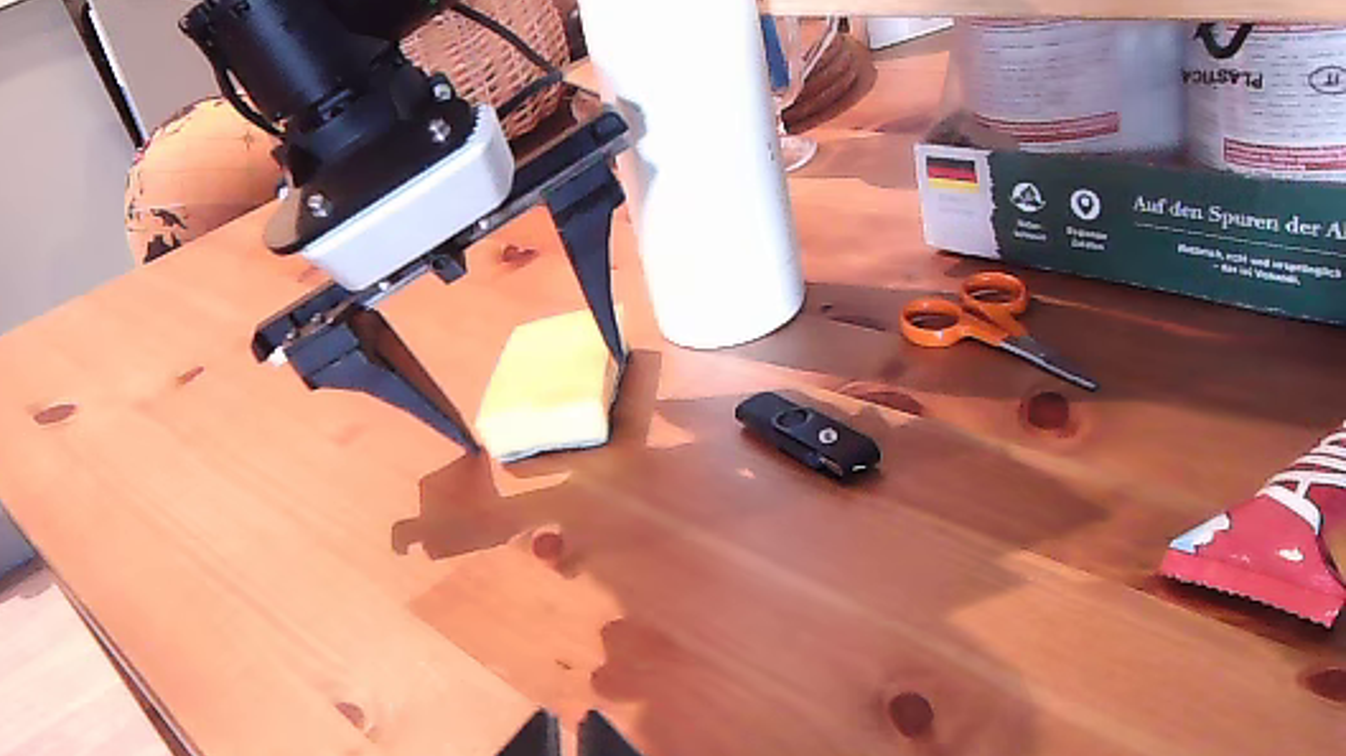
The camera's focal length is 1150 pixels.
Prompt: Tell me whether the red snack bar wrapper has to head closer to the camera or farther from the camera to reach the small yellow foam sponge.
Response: farther

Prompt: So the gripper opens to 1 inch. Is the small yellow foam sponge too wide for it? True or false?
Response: True.

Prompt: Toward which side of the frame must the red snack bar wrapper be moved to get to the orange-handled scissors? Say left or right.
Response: left

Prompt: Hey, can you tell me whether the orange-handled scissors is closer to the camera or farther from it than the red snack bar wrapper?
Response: farther

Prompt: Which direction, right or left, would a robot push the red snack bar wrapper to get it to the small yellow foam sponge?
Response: left

